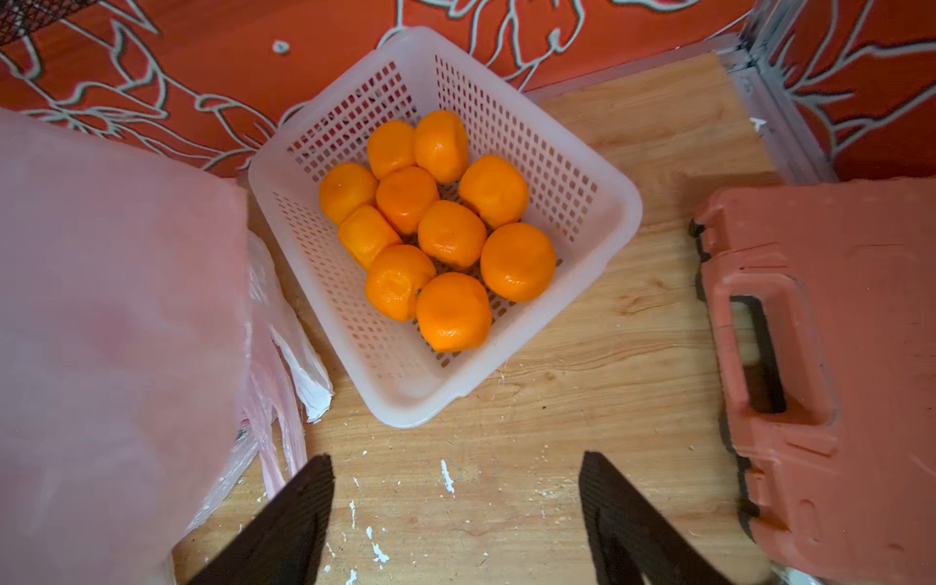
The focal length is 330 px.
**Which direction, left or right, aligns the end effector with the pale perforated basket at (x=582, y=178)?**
right

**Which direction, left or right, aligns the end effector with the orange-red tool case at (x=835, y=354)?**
right

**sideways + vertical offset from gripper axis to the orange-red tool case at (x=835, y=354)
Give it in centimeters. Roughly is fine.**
27 right and 6 down

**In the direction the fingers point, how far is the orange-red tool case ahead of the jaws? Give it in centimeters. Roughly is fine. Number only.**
13

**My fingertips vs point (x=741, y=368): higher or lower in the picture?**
lower

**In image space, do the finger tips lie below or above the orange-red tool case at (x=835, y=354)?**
below

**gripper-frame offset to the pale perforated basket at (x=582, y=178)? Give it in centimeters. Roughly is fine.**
11 right, 4 up and 23 forward

